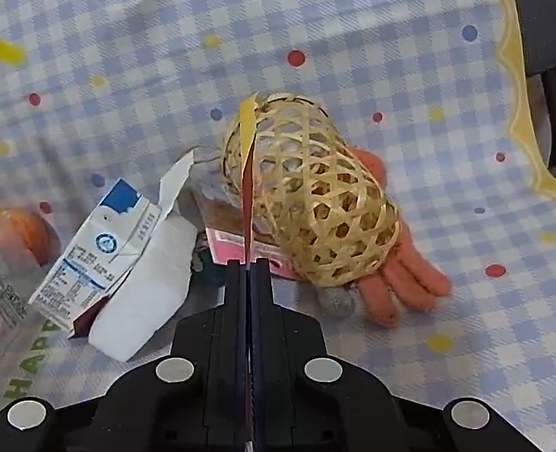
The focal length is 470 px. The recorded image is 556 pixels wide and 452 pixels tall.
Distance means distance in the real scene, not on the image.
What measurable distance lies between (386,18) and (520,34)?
132 millimetres

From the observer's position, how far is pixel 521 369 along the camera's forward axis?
0.24 meters

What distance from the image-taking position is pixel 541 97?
0.42m

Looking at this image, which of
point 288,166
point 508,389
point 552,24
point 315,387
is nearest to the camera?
point 315,387

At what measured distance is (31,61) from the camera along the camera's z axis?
1.245ft

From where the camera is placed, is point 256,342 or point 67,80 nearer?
point 256,342

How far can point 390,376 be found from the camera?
0.846ft

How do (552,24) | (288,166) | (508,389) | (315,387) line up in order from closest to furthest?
1. (315,387)
2. (508,389)
3. (288,166)
4. (552,24)

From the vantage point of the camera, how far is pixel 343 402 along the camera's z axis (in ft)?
0.24

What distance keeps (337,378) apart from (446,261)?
0.914 feet

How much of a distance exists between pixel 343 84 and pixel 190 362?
0.36m

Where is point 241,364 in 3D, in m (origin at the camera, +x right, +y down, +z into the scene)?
(-0.007, 0.027, 0.089)

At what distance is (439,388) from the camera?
0.800 ft

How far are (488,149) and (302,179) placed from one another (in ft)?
0.78

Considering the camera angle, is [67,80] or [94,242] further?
[67,80]

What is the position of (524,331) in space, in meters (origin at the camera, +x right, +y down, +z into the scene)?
(0.152, 0.069, 0.260)

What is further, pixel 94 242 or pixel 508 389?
pixel 94 242

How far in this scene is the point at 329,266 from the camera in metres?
0.27

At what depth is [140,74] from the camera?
1.288ft

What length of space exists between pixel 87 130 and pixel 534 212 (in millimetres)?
402

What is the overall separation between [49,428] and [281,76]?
14.77 inches

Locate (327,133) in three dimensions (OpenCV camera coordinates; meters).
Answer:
(0.033, -0.061, 0.314)

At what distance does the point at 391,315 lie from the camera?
0.29m
